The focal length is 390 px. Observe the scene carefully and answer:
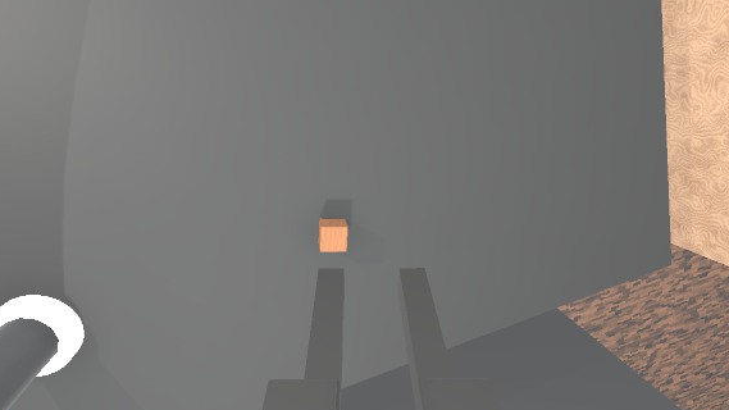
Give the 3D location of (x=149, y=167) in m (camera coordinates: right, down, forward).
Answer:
(-0.225, -0.040, 0.399)

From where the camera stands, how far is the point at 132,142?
1.279 feet

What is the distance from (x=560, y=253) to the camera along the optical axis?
1.722 feet

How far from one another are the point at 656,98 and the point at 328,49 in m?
0.413

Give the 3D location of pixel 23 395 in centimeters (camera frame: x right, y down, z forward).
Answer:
(-39.4, 21.9, 44.4)

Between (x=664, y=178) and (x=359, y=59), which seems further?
(x=664, y=178)

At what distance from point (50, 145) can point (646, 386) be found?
0.976m

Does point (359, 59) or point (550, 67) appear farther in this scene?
point (550, 67)

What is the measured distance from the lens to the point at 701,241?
1.894 feet

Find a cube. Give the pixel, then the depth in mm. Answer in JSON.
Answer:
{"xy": [333, 235], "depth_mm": 426}

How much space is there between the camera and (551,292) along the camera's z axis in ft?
1.775

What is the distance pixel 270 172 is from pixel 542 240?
360 mm

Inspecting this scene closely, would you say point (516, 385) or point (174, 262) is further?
point (516, 385)

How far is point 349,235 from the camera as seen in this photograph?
1.515ft

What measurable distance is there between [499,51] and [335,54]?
7.29 inches

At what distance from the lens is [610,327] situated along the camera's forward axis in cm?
167.3

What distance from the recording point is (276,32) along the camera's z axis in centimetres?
38.5

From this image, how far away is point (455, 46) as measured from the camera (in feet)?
1.385
